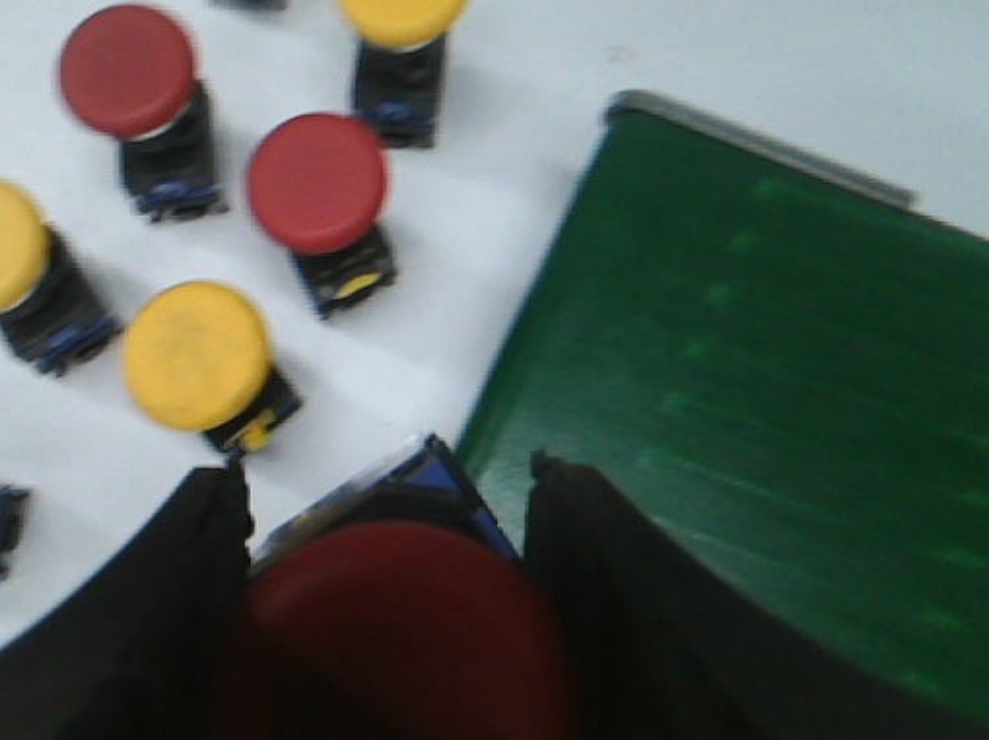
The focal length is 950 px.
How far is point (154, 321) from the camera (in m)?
0.243
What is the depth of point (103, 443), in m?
0.311
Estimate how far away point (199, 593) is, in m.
0.100
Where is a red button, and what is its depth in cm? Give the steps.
Location: (319, 169)
Opposite edges: (248, 197), (386, 169)
Span in the image = sqrt((386 - 248)**2 + (197 - 169)**2) = 141 px
True span ~ 3.7 cm
Depth = focal length * true span / span in the image = 950 * 3.7 / 141 = 24.9 cm
